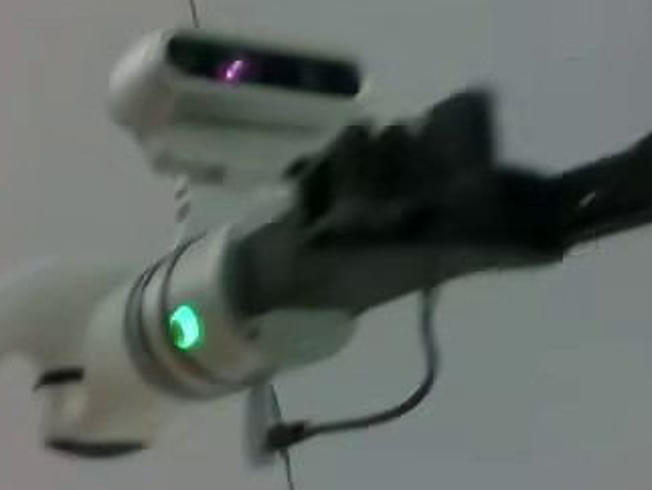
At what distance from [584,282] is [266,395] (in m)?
0.237

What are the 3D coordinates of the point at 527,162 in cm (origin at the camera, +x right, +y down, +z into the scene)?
(14.0, -5.7, 84.7)

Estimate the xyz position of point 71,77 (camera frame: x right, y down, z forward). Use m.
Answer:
(-0.160, -0.105, 0.799)

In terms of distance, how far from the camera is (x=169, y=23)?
2.652 ft

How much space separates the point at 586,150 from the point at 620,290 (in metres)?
0.102

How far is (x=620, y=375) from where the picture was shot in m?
0.859

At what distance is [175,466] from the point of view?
80.8 centimetres

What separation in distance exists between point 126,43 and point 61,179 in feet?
0.316

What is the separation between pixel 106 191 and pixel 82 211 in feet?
0.065

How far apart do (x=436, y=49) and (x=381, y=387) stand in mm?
233

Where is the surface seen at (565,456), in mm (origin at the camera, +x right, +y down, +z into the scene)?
(169, 149, 851)

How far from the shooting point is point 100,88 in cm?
80.1

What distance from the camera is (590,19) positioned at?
2.806 ft

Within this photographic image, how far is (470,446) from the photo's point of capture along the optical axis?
84.0 centimetres

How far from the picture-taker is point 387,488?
0.830 metres

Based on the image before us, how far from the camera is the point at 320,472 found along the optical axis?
822 millimetres

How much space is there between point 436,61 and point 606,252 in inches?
7.10

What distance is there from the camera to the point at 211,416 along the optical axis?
31.93 inches
